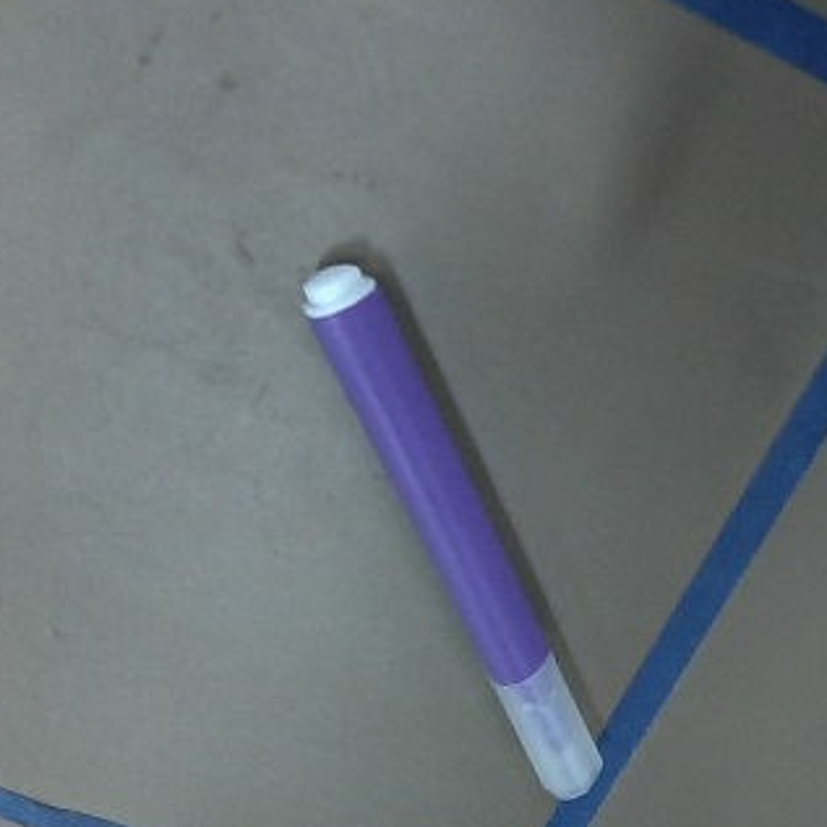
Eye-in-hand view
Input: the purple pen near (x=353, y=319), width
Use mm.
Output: 14
